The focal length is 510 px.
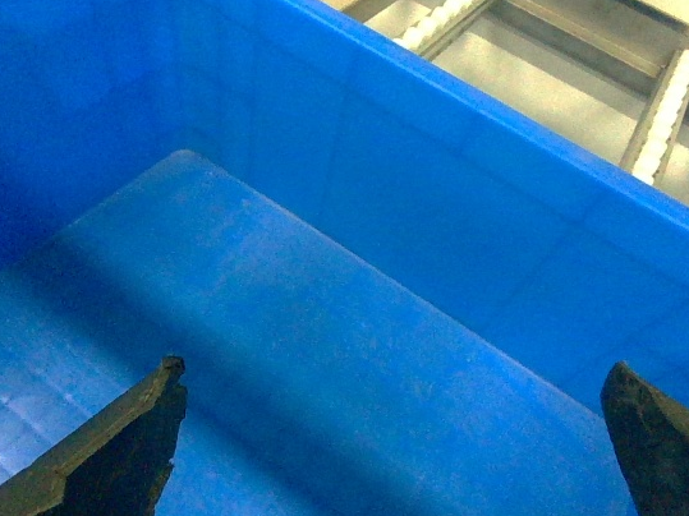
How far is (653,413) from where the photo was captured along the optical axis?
8.5 centimetres

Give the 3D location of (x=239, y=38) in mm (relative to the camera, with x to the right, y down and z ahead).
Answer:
(-60, -124, 293)

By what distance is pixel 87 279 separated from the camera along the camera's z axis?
1.063 ft

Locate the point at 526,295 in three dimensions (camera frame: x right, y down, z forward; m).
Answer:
(0.106, 0.022, 0.297)

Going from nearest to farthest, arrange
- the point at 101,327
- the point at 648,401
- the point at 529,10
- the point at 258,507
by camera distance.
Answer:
the point at 648,401
the point at 258,507
the point at 101,327
the point at 529,10

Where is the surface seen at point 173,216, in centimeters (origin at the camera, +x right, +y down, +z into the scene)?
(-12.0, -2.9, 35.9)

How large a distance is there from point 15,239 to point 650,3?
820 millimetres

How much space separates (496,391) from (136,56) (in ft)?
1.00

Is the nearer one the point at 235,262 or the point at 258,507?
the point at 258,507

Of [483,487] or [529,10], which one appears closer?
[483,487]

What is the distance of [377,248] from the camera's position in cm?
34.7

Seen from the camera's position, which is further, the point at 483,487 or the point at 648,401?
the point at 483,487

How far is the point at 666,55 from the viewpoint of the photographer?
0.73 meters

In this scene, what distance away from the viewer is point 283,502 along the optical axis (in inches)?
10.84

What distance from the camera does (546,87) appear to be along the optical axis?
818mm

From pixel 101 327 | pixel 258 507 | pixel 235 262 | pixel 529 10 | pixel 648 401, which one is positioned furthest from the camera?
pixel 529 10

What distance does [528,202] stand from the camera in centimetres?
25.5

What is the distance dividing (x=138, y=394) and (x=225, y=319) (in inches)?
9.63

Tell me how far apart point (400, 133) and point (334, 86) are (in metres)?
0.04

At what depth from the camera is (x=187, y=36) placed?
0.31 meters

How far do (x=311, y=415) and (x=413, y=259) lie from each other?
117mm

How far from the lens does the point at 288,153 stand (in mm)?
335

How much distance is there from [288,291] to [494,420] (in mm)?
156
